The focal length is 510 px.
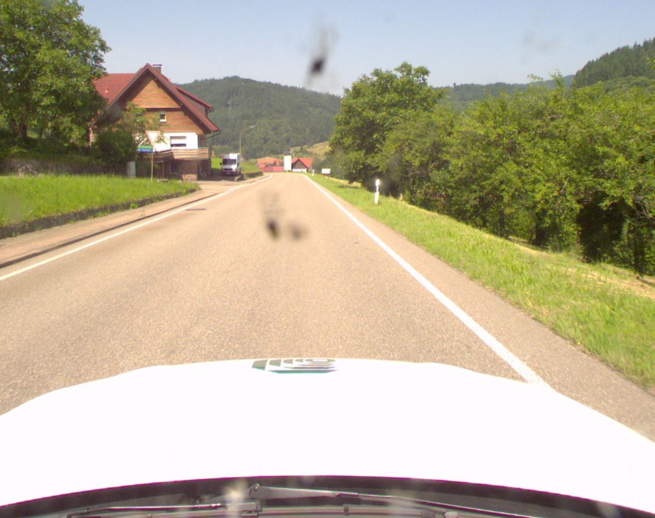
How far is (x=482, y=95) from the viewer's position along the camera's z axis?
50.7ft

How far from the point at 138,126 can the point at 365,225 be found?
110 feet

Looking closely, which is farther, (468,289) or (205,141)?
(205,141)

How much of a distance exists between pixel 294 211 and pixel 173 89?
36631 mm

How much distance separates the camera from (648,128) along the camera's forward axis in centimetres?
763

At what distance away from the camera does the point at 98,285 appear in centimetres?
672

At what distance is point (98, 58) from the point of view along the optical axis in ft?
104

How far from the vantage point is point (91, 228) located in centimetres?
1236

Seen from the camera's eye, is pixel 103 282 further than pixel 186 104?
No

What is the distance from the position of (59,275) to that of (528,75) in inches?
556

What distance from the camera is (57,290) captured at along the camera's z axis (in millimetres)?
6469

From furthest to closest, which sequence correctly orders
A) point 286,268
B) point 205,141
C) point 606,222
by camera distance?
point 205,141, point 606,222, point 286,268

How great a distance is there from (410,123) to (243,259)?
783 inches

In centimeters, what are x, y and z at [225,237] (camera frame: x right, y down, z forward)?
(-228, -48, 1123)

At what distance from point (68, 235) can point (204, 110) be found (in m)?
45.5

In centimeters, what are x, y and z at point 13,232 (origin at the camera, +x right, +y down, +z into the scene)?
(-695, -55, 1082)

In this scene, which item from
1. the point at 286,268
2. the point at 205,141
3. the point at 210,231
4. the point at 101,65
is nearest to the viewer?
the point at 286,268

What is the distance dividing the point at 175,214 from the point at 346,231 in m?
7.64

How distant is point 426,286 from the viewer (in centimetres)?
669

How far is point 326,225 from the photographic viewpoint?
13133 mm

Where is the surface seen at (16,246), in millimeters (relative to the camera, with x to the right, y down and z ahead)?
(-5920, -206, 9354)

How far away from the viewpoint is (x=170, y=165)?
51.0 m
